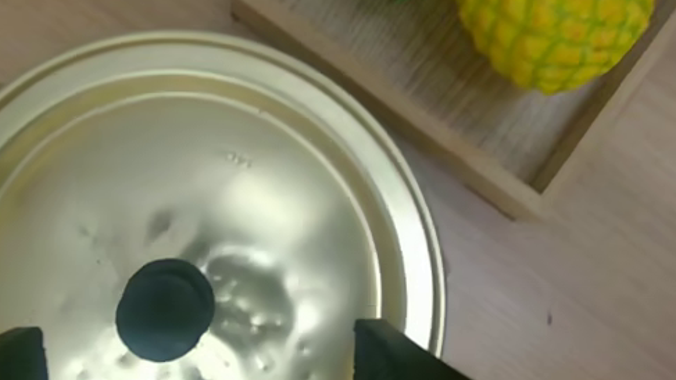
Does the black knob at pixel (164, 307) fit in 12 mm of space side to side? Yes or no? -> no
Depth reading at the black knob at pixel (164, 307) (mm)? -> 141 mm
